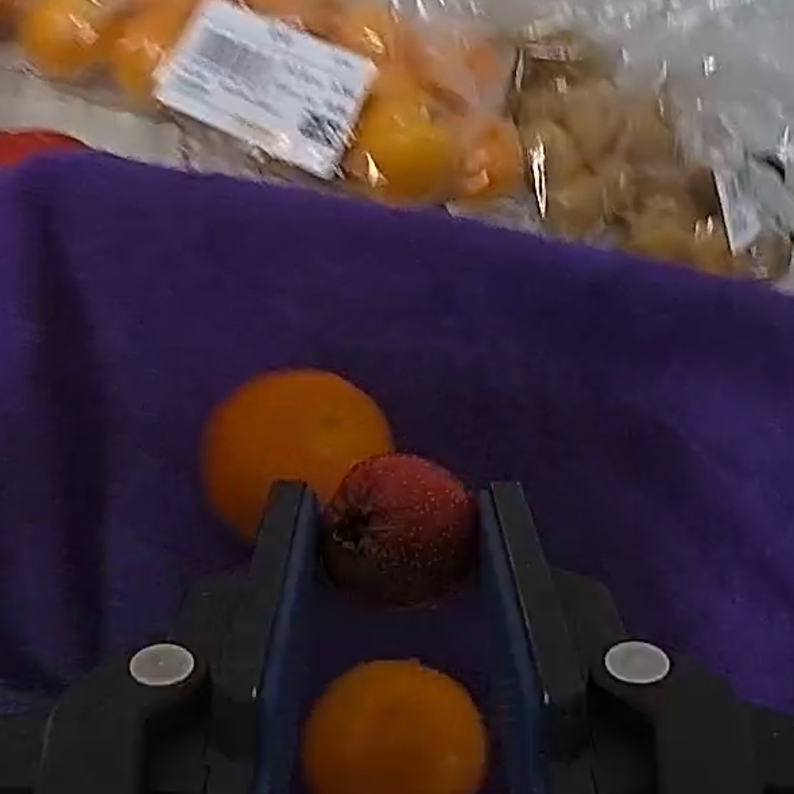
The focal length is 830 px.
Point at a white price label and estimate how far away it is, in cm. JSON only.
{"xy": [246, 74], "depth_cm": 23.7}
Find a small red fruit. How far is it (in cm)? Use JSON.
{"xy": [395, 542], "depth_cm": 11.4}
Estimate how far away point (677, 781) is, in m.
0.06
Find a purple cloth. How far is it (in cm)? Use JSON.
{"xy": [711, 452], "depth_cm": 24.1}
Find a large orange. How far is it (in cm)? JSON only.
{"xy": [306, 428], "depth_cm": 16.0}
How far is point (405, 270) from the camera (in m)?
0.21
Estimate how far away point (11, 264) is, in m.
0.15
